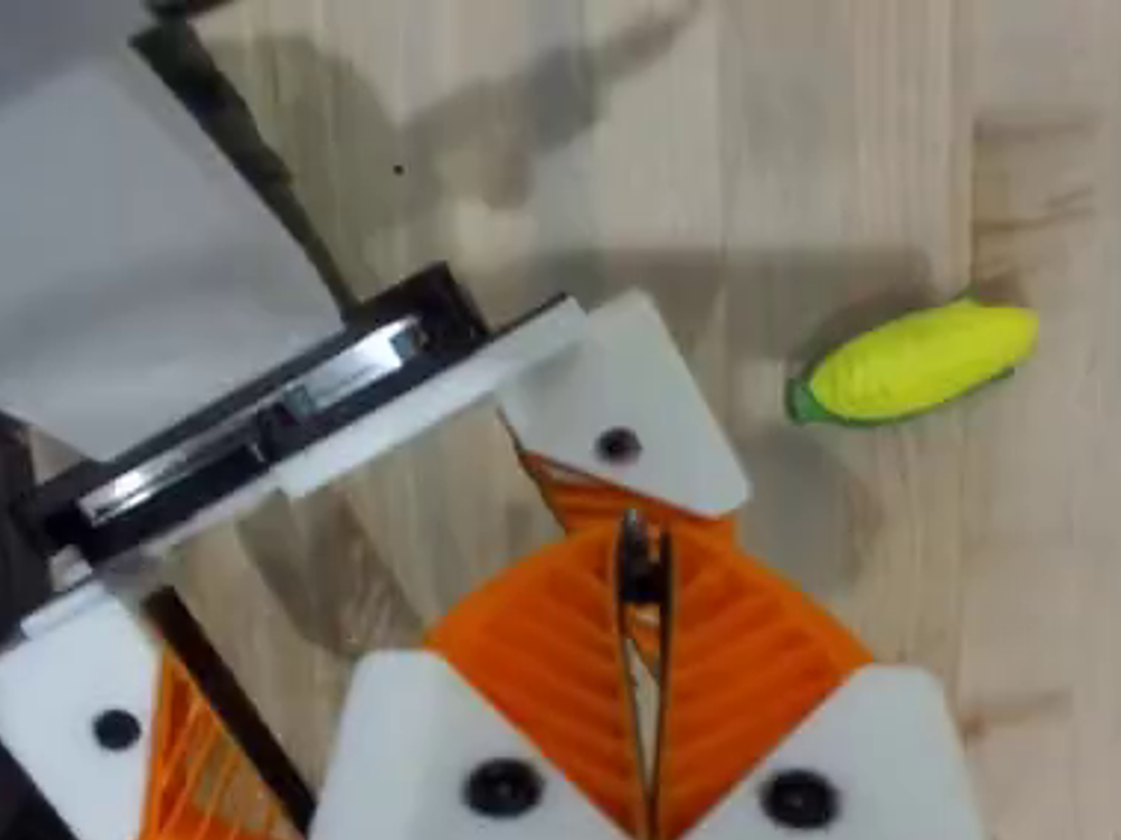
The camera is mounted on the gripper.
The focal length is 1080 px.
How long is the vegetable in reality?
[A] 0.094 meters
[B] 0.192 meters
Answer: [A] 0.094 meters
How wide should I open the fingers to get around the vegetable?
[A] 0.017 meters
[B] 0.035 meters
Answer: [B] 0.035 meters
